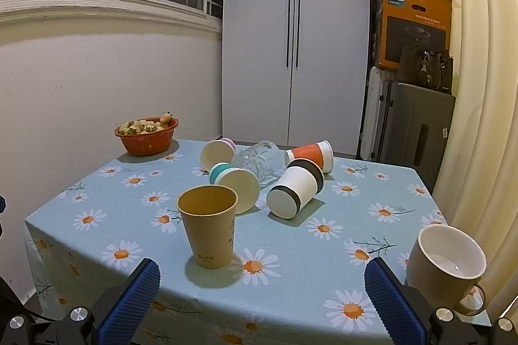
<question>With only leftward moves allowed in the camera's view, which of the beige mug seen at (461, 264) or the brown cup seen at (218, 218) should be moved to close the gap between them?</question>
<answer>the beige mug</answer>
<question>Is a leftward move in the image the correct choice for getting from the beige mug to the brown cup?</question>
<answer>yes</answer>
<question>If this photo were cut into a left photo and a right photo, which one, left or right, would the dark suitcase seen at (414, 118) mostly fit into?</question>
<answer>right</answer>
